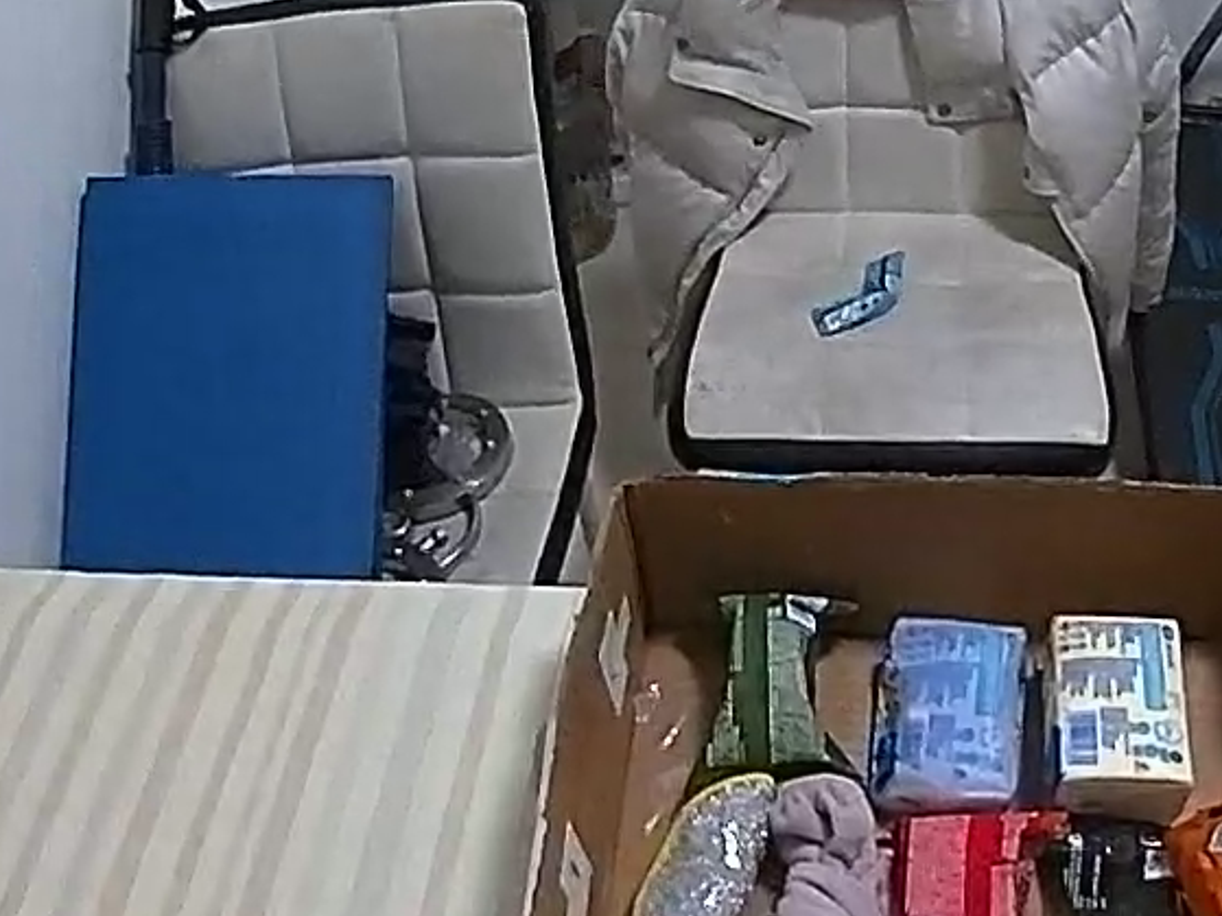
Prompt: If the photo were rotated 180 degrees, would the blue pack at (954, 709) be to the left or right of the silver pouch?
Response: left

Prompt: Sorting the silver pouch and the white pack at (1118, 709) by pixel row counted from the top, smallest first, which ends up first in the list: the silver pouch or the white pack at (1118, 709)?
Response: the white pack

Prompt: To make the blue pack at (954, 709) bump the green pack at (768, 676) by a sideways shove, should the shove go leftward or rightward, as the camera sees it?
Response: leftward

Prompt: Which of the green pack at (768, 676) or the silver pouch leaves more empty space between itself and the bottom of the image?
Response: the green pack

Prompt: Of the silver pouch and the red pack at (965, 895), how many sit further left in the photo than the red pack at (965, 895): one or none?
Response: one

